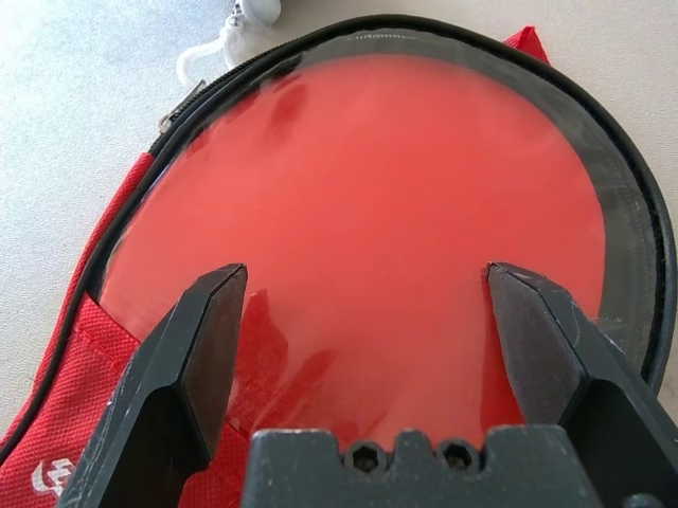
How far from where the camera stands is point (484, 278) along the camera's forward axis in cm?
13.3

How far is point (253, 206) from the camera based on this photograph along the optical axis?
142 mm

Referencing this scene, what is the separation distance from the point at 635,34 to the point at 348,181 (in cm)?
13.1

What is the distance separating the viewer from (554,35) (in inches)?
6.69

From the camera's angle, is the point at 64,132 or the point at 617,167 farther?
the point at 64,132

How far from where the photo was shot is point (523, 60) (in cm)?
15.0

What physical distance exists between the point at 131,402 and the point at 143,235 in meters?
0.081

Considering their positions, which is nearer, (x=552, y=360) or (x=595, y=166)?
(x=552, y=360)

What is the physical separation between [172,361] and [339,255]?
7.0cm

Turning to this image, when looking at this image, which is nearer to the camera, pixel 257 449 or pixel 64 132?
pixel 257 449

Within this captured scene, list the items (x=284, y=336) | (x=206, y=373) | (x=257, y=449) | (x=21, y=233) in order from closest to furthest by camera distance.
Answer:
(x=257, y=449), (x=206, y=373), (x=284, y=336), (x=21, y=233)

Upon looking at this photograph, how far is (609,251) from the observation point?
0.132 m

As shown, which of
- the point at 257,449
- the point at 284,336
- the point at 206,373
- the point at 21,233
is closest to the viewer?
the point at 257,449

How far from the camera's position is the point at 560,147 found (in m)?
0.144

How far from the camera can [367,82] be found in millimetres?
156

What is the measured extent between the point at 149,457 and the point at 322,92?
0.130 m

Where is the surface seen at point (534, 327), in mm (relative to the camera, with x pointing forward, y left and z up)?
(97, -47, -17)

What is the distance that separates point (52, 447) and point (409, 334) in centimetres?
10.8

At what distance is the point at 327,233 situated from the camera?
0.458ft

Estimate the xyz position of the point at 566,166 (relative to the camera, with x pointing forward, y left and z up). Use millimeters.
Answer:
(141, -80, 30)

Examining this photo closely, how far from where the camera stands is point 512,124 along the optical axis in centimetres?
14.8

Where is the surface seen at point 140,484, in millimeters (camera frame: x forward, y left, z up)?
(68, 32, -38)

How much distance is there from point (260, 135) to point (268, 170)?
0.047 feet
